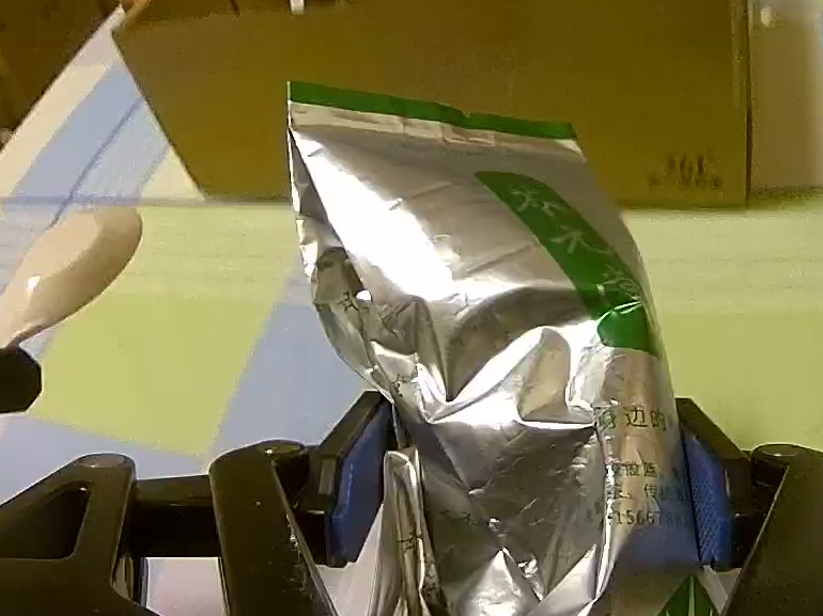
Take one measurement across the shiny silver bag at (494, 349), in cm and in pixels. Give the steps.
Real size ≈ 4.8 cm
Endpoints: (370, 381), (651, 310)
Size in the image = √((651 - 370)² + (381 - 310)²) = 290 px
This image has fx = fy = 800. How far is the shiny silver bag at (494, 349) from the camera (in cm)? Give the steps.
Distance from the camera = focal length · real size / size in the image = 800 · 4.8 / 290 = 13.2 cm
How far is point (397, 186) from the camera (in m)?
0.140
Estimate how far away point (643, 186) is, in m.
0.401
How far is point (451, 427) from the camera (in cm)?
12.2
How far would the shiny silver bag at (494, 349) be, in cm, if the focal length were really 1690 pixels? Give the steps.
Distance from the camera = focal length · real size / size in the image = 1690 · 4.8 / 290 = 28.0 cm
